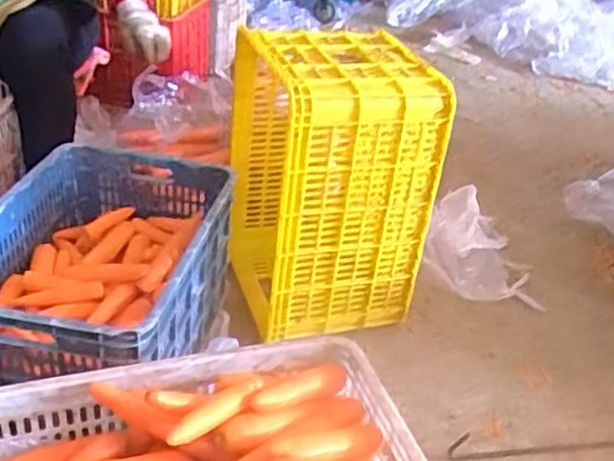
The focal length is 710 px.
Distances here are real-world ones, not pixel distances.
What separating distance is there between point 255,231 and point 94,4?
701 millimetres

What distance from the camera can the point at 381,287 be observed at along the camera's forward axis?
54.46 inches

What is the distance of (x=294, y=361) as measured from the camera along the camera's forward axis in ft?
3.148

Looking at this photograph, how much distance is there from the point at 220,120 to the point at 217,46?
100.4cm

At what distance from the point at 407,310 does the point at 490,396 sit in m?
0.244

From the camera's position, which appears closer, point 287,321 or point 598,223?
point 287,321

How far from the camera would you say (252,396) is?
33.72 inches

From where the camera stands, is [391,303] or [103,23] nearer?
[391,303]

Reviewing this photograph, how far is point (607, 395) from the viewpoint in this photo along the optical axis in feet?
4.473

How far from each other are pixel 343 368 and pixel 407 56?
24.73 inches

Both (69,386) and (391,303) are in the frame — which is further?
(391,303)

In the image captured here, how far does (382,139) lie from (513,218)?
32.11 inches

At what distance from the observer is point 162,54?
1633mm

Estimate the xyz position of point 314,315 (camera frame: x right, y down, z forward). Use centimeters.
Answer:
(1.5, 16.4, 136.4)

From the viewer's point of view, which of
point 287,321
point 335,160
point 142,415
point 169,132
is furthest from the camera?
point 169,132

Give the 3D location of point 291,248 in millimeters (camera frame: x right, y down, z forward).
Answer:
(-27, 31, 1259)

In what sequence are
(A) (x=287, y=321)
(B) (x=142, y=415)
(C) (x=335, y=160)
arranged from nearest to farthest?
(B) (x=142, y=415), (C) (x=335, y=160), (A) (x=287, y=321)

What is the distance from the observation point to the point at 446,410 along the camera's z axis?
4.185 feet

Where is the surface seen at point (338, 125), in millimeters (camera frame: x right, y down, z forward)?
(51, -171, 1147)

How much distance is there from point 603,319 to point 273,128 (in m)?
0.855

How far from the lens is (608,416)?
4.306 feet

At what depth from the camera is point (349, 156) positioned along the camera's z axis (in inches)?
46.71

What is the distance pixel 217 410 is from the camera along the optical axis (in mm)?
822
